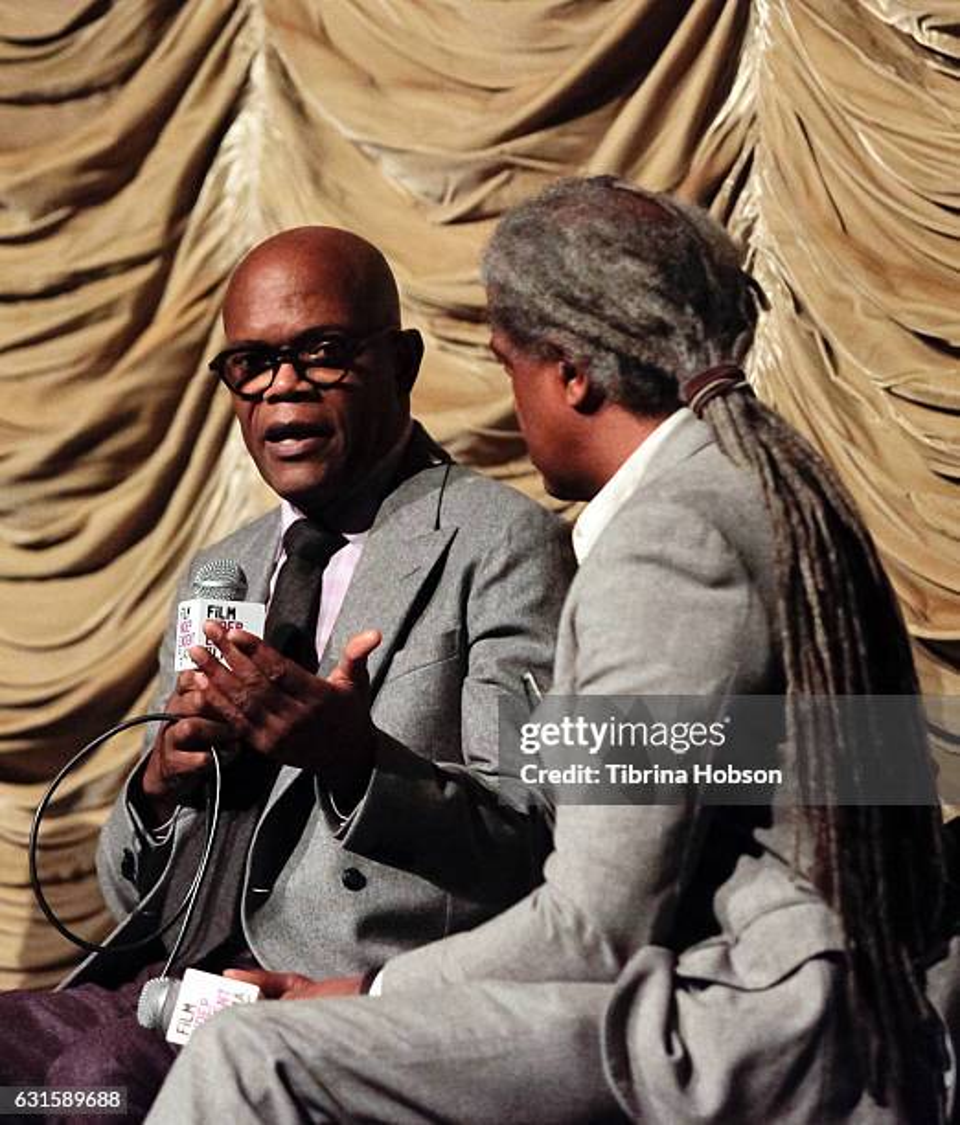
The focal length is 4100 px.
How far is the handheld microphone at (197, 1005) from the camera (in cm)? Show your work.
Edge pixels: (137, 1018), (261, 995)
Actual size across the view ≈ 14.1 cm
Apparent size = √((261 − 137)² + (1018 − 995)²) = 126 px
Distance = focal length × actual size ÷ apparent size = 4100 × 14.1 ÷ 126 = 458.8 cm
